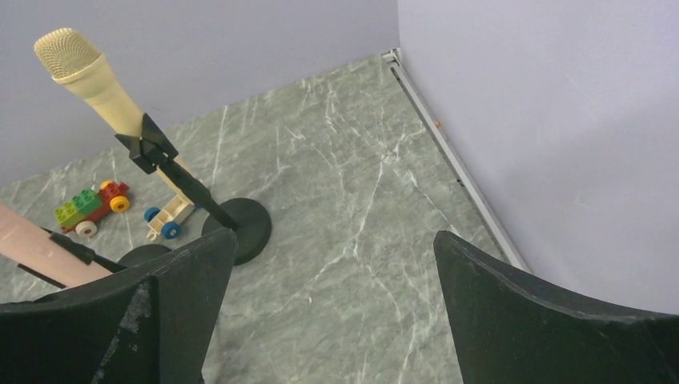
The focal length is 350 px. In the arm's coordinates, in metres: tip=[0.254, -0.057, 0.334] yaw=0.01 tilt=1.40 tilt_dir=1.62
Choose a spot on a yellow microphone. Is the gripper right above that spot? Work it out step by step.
Yellow microphone: pixel (96, 80)
Where the gripper would land: (389, 337)
Gap right in the image ~ -0.246 m
Gap up in the image ~ 0.194 m
Image right, in the arm's axes = (cos(yaw), sin(yaw)) = (cos(0.01), sin(0.01)) = (1.000, 0.010)
Image up, in the arm's axes = (-sin(yaw), cos(yaw)) = (-0.010, 1.000)
Move = gap right * image right + gap up * image up = -0.246 * (1.000, 0.010) + 0.194 * (-0.010, 1.000) = (-0.248, 0.192) m
Target = tip + move = (0.254, -0.057) + (-0.248, 0.192) = (0.006, 0.135) m
Distance to move = sqrt((-0.248)**2 + 0.192**2) = 0.314 m
Lined up (within 0.02 m)? 0.314 >= 0.02, so no
